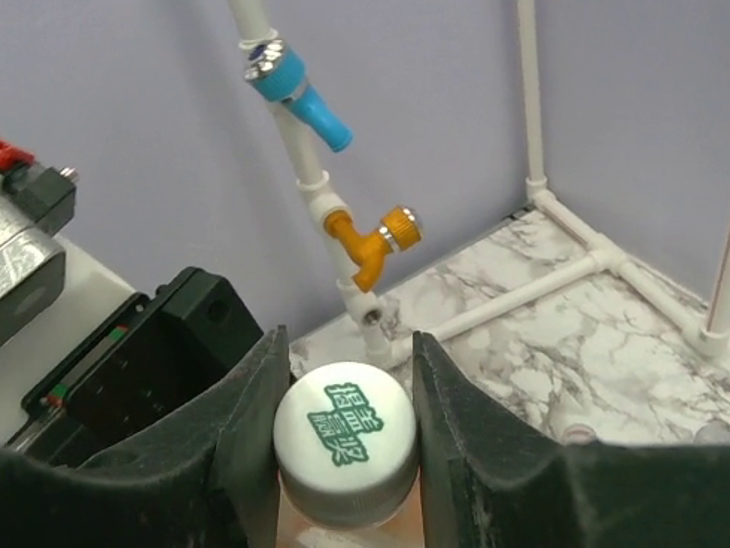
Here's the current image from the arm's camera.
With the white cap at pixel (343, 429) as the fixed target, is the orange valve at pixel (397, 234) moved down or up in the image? Down.
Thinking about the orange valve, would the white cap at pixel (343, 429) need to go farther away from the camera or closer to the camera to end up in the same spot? Farther.
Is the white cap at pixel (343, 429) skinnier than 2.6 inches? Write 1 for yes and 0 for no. 1
